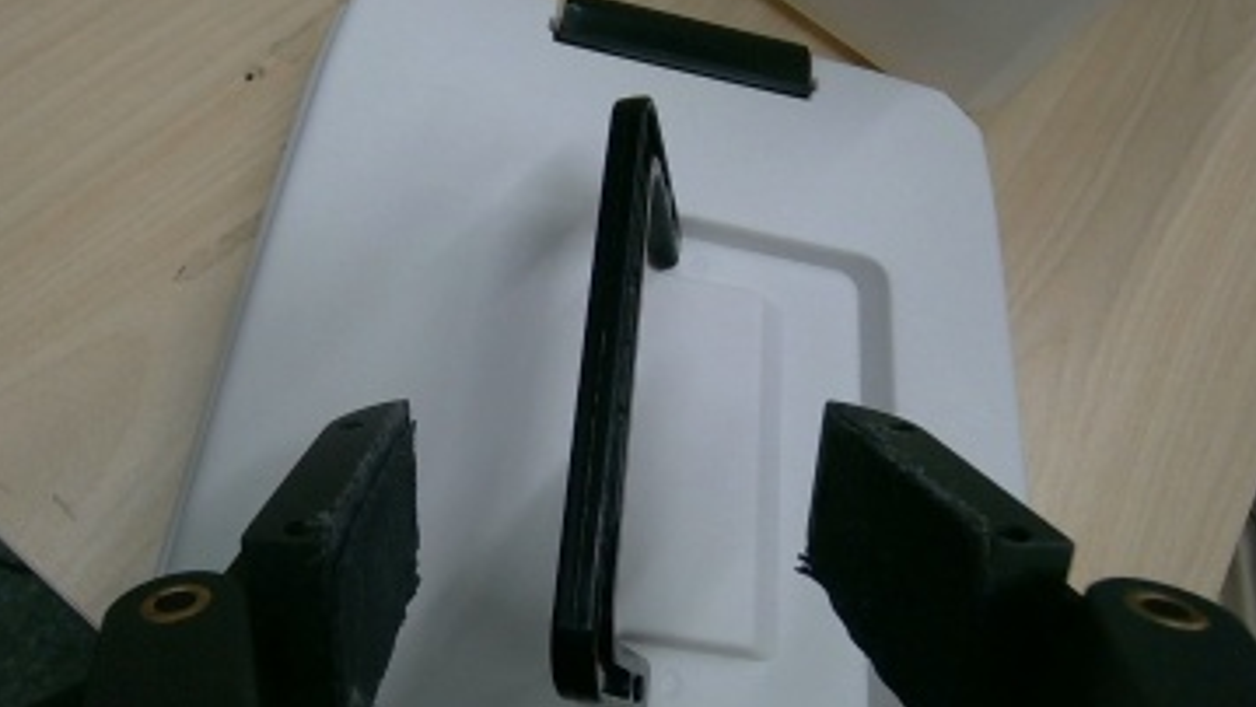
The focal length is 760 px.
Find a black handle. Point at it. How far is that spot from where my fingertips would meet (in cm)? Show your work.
Where the fingertips would meet: pixel (614, 456), depth ≈ 11.4 cm
Black handle: pixel (596, 666), depth ≈ 10.7 cm
Ahead = object depth − fingertip depth = 10.7 − 11.4 = -0.7 cm
Right of the fingertips ≈ -0.3 cm
Down from the fingertips ≈ 2.9 cm
Total distance = √(ahead² + right² + down²) = √((-0.7)² + (-0.3)² + 2.9²) = 3.0 cm
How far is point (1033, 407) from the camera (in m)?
0.210
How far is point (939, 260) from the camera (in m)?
0.189
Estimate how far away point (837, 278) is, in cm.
18.6
